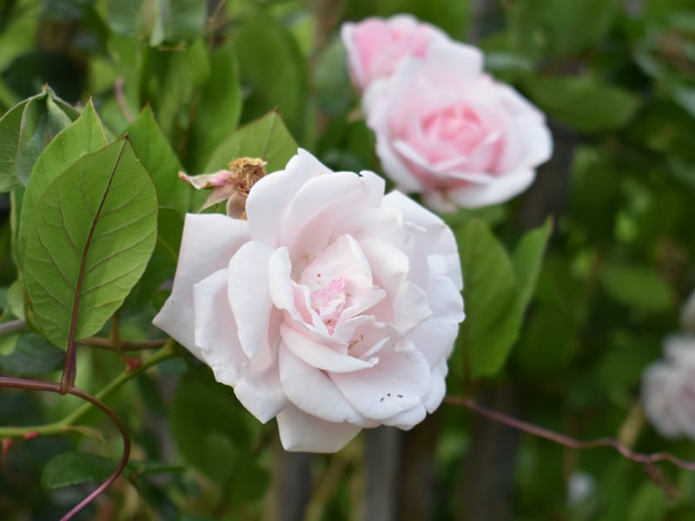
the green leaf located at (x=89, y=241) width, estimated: 0.033m.
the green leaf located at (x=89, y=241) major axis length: 0.059m.
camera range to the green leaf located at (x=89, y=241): 0.360m.
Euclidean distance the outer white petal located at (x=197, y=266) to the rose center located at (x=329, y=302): 0.037m.
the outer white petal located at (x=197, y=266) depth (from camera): 0.355m.
